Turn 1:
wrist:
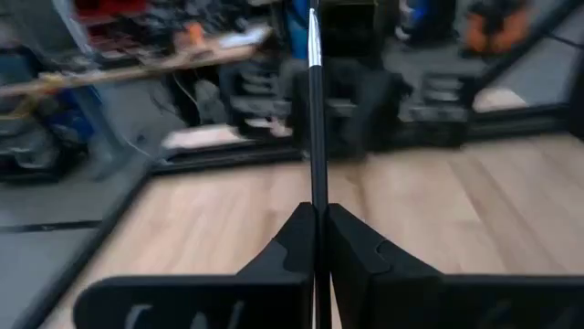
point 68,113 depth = 2.59 meters
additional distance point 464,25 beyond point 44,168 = 0.73 meters
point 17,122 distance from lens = 2.13 meters
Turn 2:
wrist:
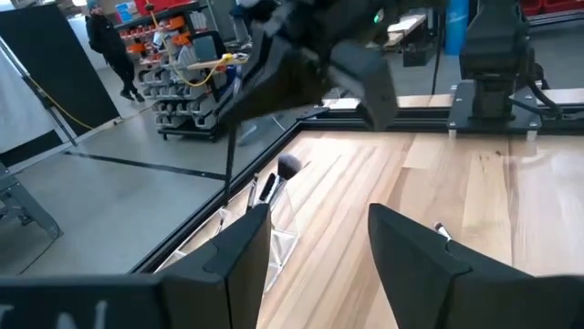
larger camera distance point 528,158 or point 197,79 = point 197,79
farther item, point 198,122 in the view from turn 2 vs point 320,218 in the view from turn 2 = point 198,122 in the view from turn 2
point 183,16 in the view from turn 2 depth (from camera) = 2.50 meters
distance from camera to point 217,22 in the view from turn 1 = 2.12 meters
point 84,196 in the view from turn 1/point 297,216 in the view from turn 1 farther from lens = point 84,196 in the view from turn 1
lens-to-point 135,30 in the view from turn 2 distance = 2.81 meters
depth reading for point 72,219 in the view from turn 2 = 2.30 meters
